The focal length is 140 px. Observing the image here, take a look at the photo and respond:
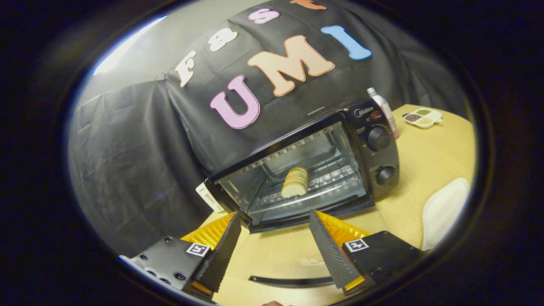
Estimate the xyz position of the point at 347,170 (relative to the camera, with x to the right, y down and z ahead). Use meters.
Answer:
(0.163, 0.030, 0.286)

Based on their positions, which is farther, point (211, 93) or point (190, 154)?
point (190, 154)

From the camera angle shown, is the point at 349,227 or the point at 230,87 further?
the point at 230,87

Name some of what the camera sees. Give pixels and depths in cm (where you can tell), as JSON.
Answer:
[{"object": "toaster oven", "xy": [310, 166], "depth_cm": 39.3}, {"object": "glass door", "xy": [297, 178]}]

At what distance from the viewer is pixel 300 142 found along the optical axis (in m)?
0.20

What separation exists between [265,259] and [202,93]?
3.231ft

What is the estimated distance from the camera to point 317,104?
0.58m

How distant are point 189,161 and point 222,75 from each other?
2.173 ft

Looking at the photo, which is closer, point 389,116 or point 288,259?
point 288,259

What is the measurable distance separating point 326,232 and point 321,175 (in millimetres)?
255

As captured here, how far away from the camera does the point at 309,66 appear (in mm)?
502

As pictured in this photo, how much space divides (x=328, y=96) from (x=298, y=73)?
190 mm

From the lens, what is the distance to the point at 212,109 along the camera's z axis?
739 millimetres

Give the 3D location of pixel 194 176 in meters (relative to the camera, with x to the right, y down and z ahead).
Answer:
(-0.534, 0.133, 0.797)

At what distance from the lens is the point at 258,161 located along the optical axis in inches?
8.55

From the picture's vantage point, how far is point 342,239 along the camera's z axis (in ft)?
0.26

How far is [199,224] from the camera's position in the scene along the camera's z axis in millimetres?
687

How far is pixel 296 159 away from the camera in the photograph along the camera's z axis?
43.1cm
